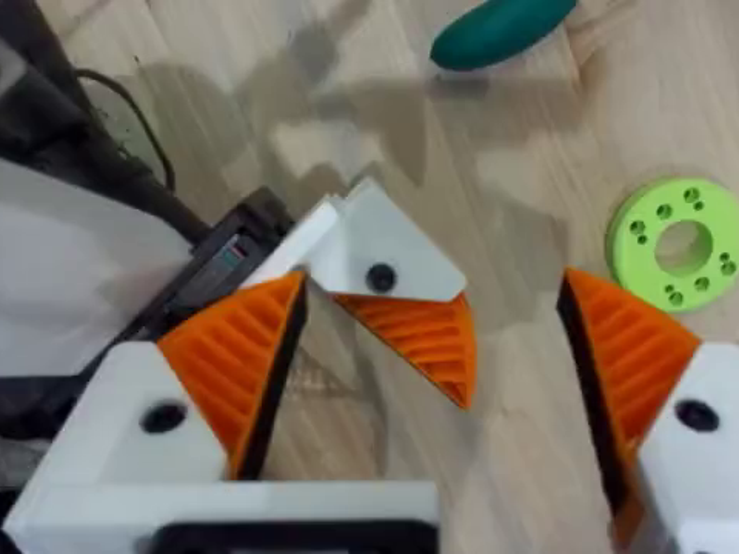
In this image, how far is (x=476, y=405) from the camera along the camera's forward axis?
1.344ft

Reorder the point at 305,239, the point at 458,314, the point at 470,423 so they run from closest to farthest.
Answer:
1. the point at 305,239
2. the point at 458,314
3. the point at 470,423

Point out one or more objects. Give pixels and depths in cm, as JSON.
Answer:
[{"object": "vegetable", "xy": [502, 33], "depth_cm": 31.0}, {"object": "holder", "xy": [233, 254], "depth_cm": 18.8}]

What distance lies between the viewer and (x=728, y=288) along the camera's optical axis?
0.372 meters

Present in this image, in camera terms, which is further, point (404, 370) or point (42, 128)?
point (404, 370)

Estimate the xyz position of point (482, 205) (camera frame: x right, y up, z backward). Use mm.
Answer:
(75, 47, -367)

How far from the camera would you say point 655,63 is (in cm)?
33.3

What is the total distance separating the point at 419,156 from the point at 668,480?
0.287 m

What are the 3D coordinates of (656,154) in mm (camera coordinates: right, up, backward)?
(185, 79, -349)

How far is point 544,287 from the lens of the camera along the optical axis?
1.248 ft

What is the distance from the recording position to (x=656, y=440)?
105mm

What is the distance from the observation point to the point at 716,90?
335mm

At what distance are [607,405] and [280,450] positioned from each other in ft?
1.130

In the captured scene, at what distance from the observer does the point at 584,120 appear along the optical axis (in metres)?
0.346

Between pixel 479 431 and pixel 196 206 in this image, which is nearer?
pixel 196 206

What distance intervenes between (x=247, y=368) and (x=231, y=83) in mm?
266

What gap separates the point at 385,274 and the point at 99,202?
9.3 cm

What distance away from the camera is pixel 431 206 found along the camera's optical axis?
0.369m
